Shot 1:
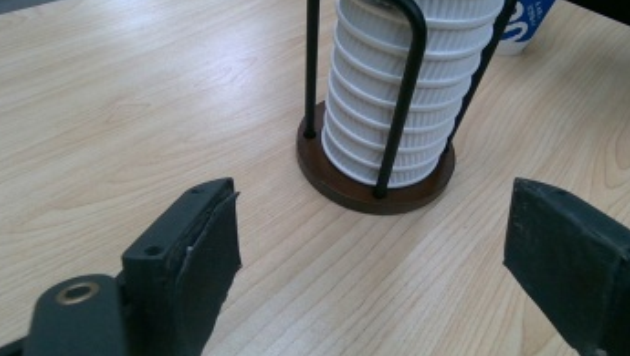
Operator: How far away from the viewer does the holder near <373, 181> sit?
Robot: About 24cm.
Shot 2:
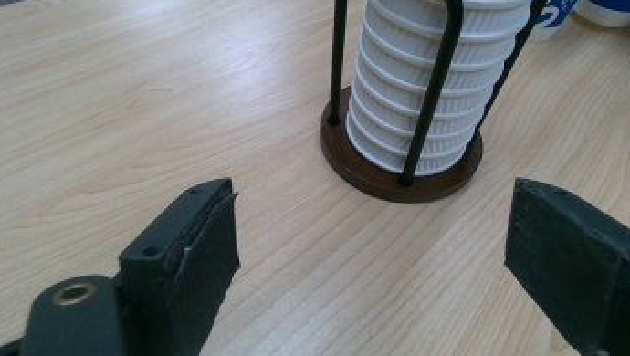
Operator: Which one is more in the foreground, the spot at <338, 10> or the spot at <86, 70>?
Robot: The spot at <338, 10>.
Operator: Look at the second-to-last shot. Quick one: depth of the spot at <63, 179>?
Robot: About 24cm.
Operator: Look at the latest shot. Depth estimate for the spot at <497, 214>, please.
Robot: About 23cm.
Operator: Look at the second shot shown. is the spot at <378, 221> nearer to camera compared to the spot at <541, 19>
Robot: Yes.
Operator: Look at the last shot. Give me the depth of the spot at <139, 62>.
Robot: About 31cm.
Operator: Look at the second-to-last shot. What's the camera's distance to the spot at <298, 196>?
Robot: About 25cm.
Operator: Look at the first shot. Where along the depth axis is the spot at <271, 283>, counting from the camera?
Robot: About 21cm.
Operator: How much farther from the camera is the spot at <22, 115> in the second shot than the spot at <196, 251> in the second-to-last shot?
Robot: 19cm.
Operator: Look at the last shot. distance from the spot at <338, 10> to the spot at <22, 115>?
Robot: About 22cm.
